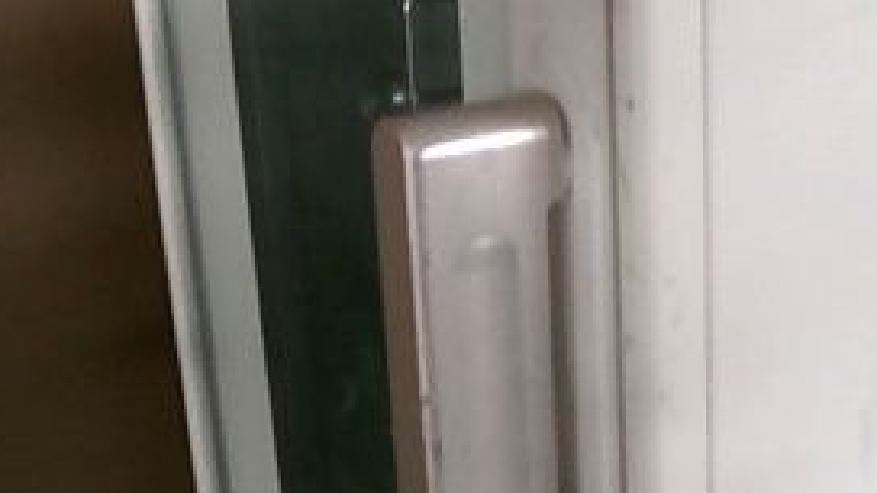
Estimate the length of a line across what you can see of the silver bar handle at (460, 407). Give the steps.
Real span ≈ 2.4 cm
Edges: (393, 412), (554, 401)
Span in the image = sqrt((554 - 393)^2 + (412 - 401)^2) = 161 px
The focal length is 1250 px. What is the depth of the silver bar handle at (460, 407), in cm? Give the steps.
Distance from the camera = focal length * real span / span in the image = 1250 * 2.4 / 161 = 18.6 cm
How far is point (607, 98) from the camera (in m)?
0.178
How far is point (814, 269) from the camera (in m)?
0.204
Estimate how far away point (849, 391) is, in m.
0.217
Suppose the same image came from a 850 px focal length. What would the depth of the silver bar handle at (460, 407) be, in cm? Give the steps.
Distance from the camera = focal length * real span / span in the image = 850 * 2.4 / 161 = 12.7 cm
